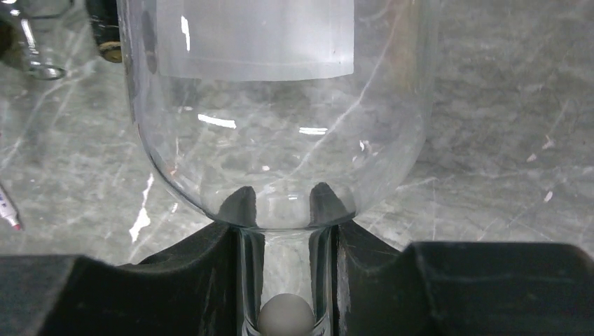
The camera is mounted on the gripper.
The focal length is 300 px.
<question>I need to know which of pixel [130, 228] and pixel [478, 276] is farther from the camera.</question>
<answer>pixel [130, 228]</answer>
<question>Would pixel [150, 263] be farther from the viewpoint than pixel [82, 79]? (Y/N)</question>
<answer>N</answer>
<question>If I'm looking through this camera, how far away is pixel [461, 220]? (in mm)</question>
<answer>245</answer>
